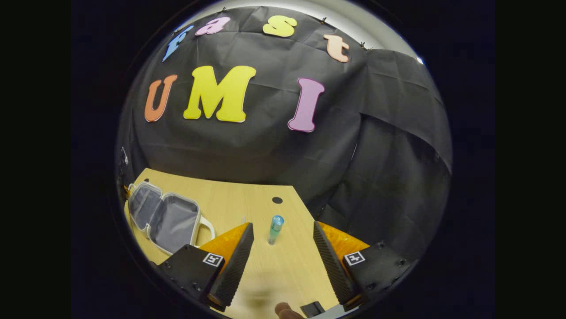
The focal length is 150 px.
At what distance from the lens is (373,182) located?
767 millimetres

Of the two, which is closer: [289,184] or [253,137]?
[253,137]

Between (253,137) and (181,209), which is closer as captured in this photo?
(181,209)

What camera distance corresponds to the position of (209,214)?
0.543m

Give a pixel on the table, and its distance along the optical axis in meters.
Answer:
(247, 195), 0.734 meters

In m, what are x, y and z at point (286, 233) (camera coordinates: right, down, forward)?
(0.027, 0.288, 0.560)

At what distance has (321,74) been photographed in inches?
23.23

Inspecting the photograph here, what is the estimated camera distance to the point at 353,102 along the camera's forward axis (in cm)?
74.3

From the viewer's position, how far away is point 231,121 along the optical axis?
0.616 meters

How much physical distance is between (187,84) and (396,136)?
116.2 centimetres

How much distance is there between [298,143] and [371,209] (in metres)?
0.657

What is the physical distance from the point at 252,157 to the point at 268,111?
0.276 m

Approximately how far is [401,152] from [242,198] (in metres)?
0.909

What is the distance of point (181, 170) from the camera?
683 mm

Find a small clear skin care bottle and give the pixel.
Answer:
[274, 229]

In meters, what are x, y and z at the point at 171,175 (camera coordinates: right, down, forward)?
(-0.644, 0.019, 0.684)

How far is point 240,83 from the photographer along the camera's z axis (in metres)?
0.536

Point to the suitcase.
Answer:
[166, 216]

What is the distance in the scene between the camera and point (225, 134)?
0.631 m

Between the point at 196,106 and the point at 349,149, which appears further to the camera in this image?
the point at 349,149
